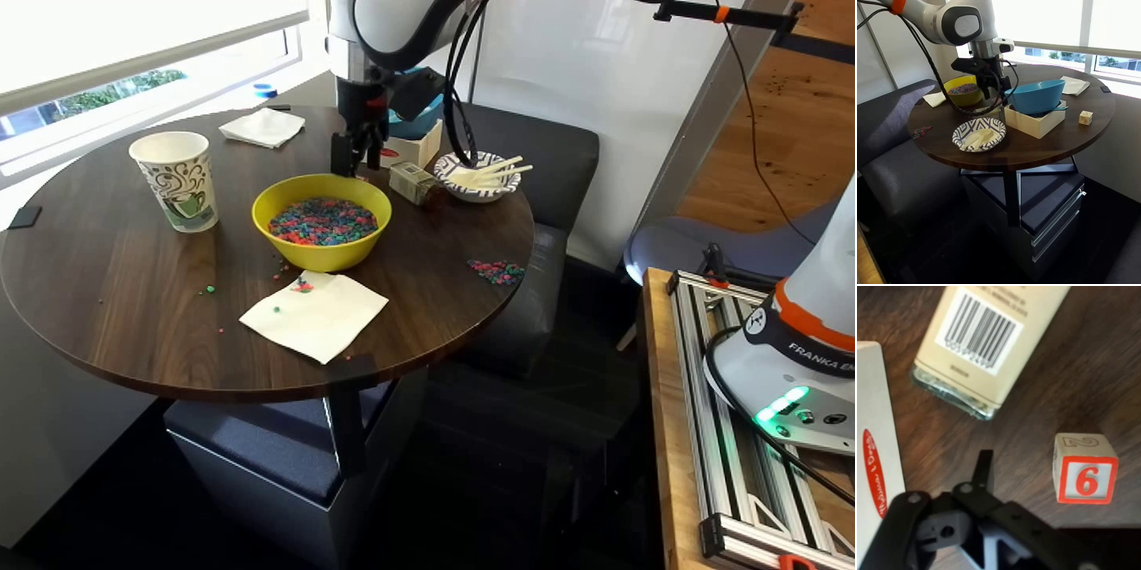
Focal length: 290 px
The camera sees the wooden cube @ x=1087, y=480 at a depth of 0.153 m.
The camera is separated from the bottle @ x=982, y=345 by 0.118 m.
The distance between the camera and the surface at x=1039, y=447 comes out to 0.181 m.
From the look of it, the surface at x=946, y=546 is 0.118 m from the camera.
Of the surface at x=1136, y=460 and the surface at x=1010, y=328, nearest the camera position is the surface at x=1010, y=328.
